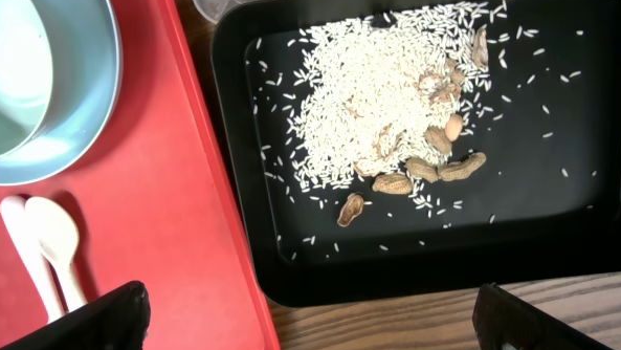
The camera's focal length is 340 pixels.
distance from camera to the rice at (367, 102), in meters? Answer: about 0.221 meters
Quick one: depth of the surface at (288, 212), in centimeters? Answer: about 24.7 centimeters
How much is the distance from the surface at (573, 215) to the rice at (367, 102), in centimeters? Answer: about 17.0 centimeters
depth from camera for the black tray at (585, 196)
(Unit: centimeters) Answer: about 23.6 centimeters
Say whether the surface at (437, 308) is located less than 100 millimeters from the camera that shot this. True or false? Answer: false
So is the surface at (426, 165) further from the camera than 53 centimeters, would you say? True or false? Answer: false
